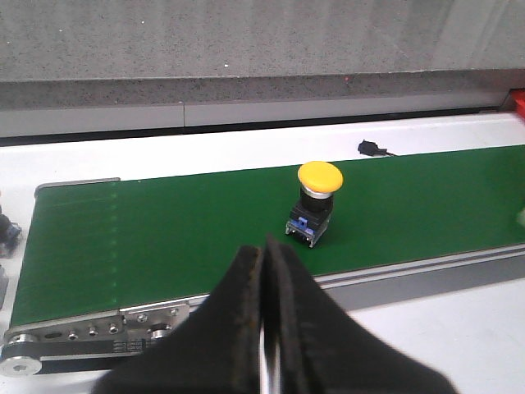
Query: gripper aperture needed for the yellow button @ <321, 176> in centimetres? Answer in JSON.
Result: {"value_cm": 3.6}
